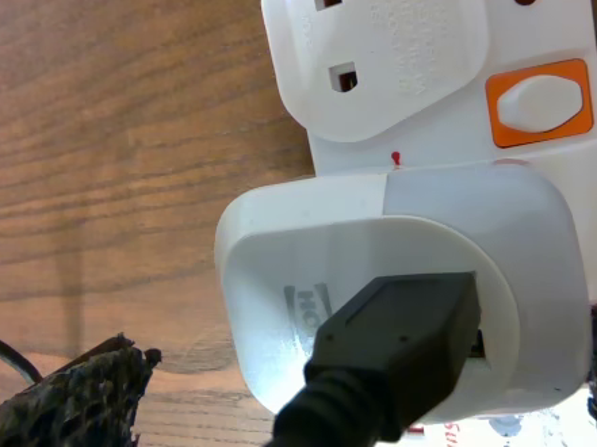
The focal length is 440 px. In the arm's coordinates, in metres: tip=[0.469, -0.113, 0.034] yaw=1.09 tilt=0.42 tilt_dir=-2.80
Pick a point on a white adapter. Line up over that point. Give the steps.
White adapter: at (433, 53)
Spot straight below the gripper: (340, 362)
Error right in the picture ~ 0.017 m
Error up in the picture ~ 0.065 m
Picture right, in the arm's axes = (cos(yaw), sin(yaw)) = (cos(1.09), sin(1.09)) = (0.462, 0.887)
Picture up, in the arm's axes = (-sin(yaw), cos(yaw)) = (-0.887, 0.462)
Move = error right * picture right + error up * picture up = 0.017 * (0.462, 0.887) + 0.065 * (-0.887, 0.462) = (-0.050, 0.045) m
New position = tip + move = (0.469, -0.113) + (-0.050, 0.045) = (0.419, -0.068) m
Length of the move = sqrt((-0.050)**2 + 0.045**2) = 0.067 m
Lined up to begin with (within 0.02 m)? 0.067 >= 0.02, so no
